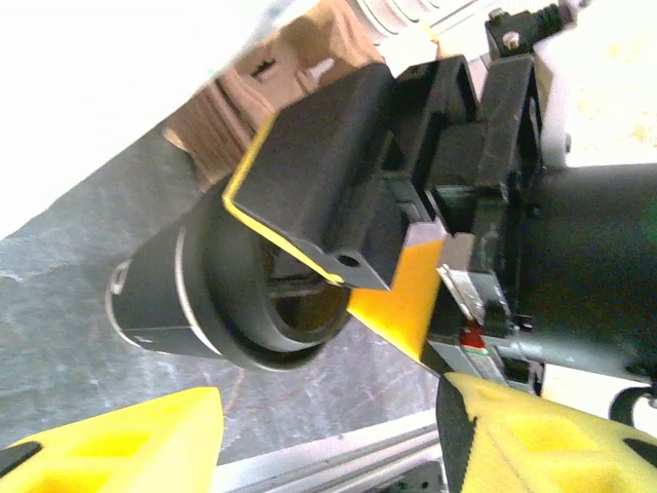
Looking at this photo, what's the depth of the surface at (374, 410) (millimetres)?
Roughly 390mm.
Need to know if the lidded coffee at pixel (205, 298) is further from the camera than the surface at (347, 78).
Yep.
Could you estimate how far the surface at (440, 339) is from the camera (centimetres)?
Roughly 11cm.
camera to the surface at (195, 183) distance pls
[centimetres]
Roughly 29cm.
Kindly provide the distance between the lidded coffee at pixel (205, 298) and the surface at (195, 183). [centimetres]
Roughly 17cm.
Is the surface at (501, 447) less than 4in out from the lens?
Yep.
